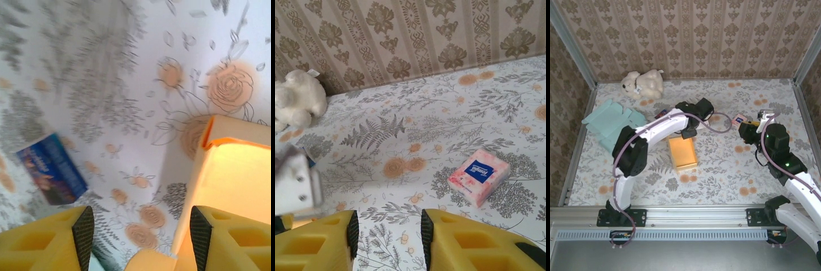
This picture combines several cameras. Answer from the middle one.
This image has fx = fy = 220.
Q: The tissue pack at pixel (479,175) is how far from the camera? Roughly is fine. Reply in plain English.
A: Somewhere near 0.31 meters.
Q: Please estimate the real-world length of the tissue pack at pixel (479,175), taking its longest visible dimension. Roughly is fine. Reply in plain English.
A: I'd say 0.08 meters.
